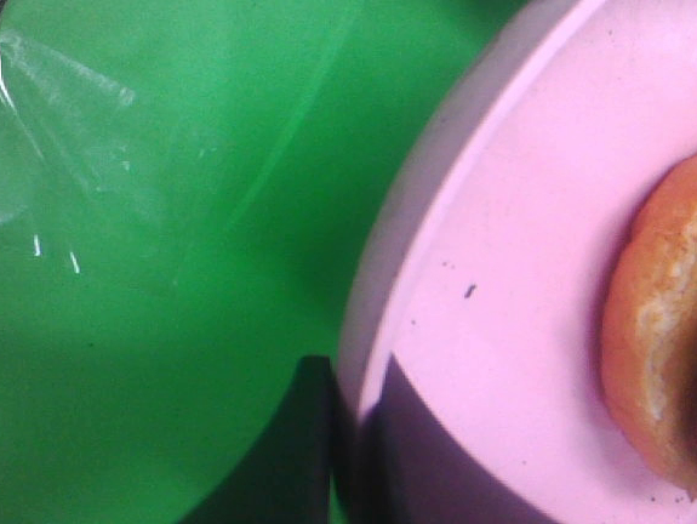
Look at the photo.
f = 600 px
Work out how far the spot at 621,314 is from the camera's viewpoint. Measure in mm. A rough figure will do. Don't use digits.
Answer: One hundred forty-three millimetres.
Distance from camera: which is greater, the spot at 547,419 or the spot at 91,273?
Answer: The spot at 91,273.
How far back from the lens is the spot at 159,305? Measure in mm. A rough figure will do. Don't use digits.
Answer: Two hundred one millimetres.
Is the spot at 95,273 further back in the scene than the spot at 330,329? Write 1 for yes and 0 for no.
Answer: 0
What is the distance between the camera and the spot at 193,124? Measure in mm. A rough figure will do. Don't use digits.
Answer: One hundred ninety millimetres.
